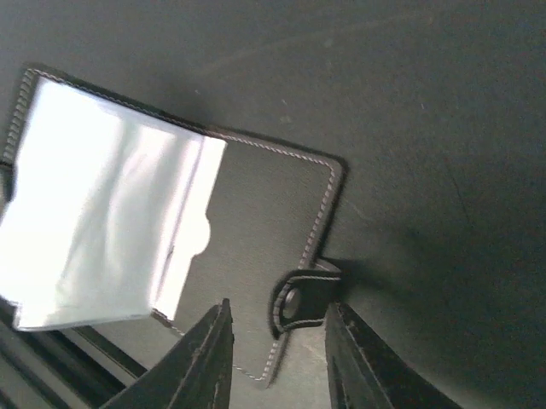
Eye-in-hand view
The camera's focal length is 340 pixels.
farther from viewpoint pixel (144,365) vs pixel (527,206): pixel (144,365)
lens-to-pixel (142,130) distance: 151 mm
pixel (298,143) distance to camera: 148 mm
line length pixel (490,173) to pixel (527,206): 16 mm
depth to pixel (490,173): 116 mm
